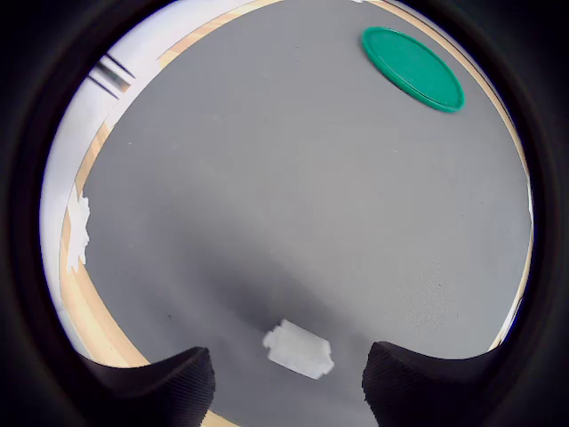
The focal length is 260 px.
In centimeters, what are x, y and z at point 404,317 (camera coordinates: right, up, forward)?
(5.8, -4.7, 10.0)

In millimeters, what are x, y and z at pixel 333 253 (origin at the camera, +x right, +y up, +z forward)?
(19, -14, 104)

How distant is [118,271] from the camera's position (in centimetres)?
11.1

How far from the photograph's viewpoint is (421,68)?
0.102m

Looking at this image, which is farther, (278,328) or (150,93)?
(150,93)

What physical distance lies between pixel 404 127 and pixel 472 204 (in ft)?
0.200

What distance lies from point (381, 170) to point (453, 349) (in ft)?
0.427

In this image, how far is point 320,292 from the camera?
0.339 feet

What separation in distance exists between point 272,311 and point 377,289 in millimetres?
47

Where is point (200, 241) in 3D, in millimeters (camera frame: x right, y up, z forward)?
(-39, -9, 108)

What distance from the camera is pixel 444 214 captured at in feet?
0.332

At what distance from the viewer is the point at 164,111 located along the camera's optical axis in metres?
0.114

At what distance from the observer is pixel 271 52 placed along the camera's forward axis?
11.2 cm

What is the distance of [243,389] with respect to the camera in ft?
0.337

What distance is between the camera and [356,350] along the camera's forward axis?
3.96 inches

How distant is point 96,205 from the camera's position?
0.115 meters

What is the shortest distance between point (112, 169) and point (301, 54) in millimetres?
137

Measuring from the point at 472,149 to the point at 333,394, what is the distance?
6.71 inches

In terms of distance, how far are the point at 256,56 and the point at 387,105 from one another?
0.079 m

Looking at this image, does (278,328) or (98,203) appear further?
(98,203)
